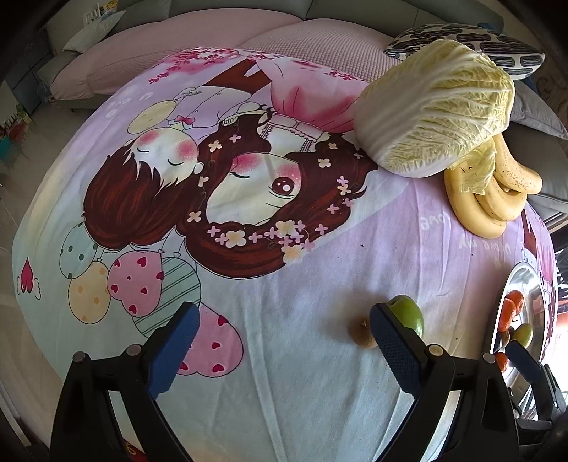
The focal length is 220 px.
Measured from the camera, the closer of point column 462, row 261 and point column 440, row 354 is point column 440, row 354.
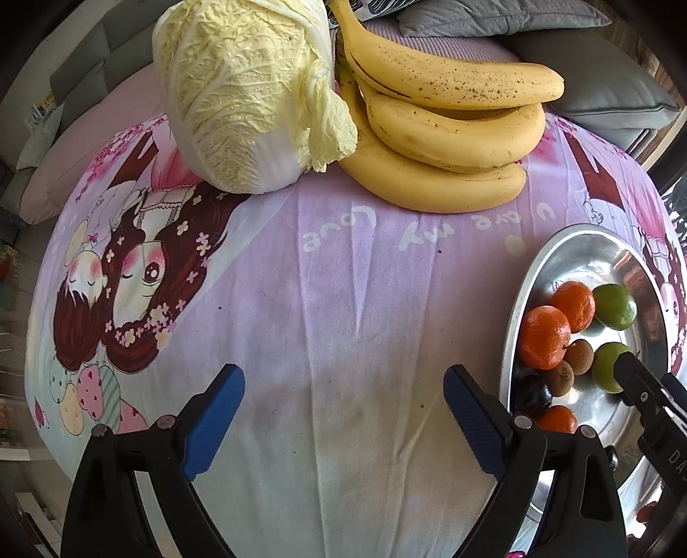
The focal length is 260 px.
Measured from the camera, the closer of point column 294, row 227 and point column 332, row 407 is point column 332, row 407.
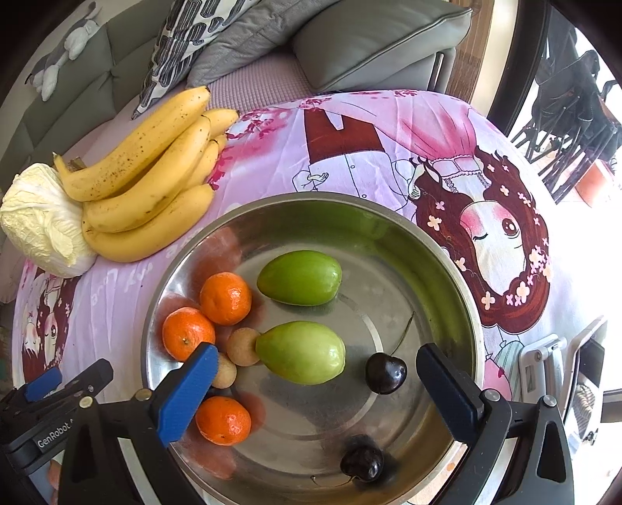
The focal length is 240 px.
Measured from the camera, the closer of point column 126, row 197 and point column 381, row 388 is point column 381, row 388.
